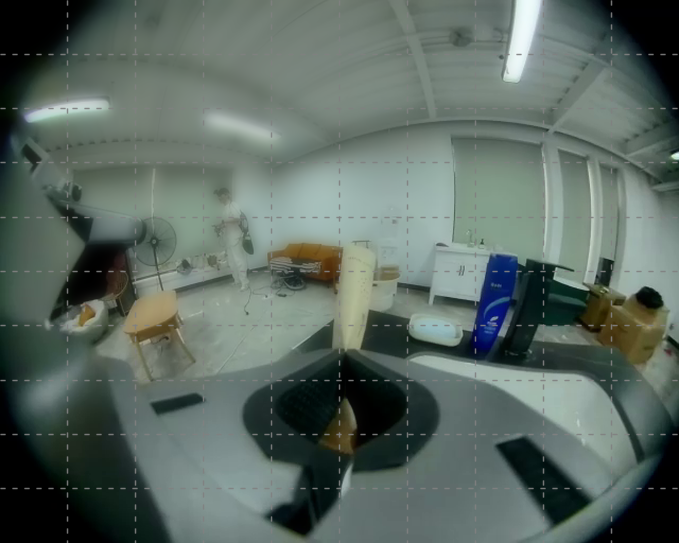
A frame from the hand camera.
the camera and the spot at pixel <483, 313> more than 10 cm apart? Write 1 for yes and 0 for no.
1

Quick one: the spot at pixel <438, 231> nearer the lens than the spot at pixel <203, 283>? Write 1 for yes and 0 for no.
1

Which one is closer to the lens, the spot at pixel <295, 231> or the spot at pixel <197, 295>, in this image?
In the depth comparison of the spot at pixel <295, 231> and the spot at pixel <197, 295>, the closer one is the spot at pixel <197, 295>.

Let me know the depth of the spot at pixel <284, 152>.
Relative to the camera, the spot at pixel <284, 152> sits at a depth of 334 cm.

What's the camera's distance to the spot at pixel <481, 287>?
Looking through the camera, the spot at pixel <481, 287> is about 169 cm away.

